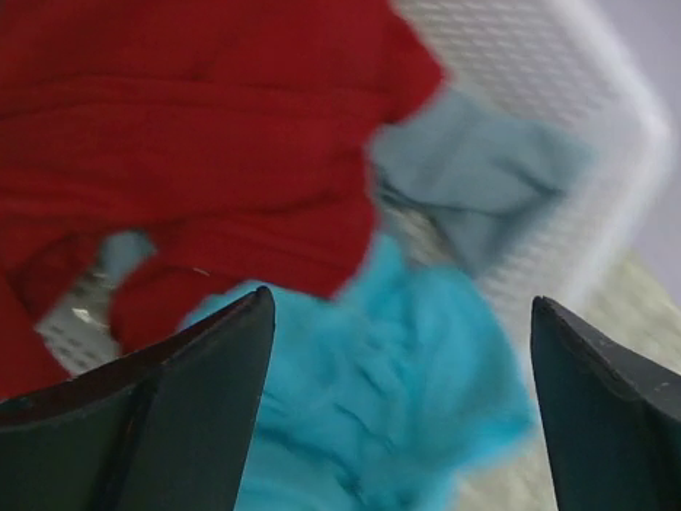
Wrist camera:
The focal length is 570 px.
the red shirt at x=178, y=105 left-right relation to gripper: left
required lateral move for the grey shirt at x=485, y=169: right
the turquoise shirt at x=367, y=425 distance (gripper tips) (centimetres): 15.6
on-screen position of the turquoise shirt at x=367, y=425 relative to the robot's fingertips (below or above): below
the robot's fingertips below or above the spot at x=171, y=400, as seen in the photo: above
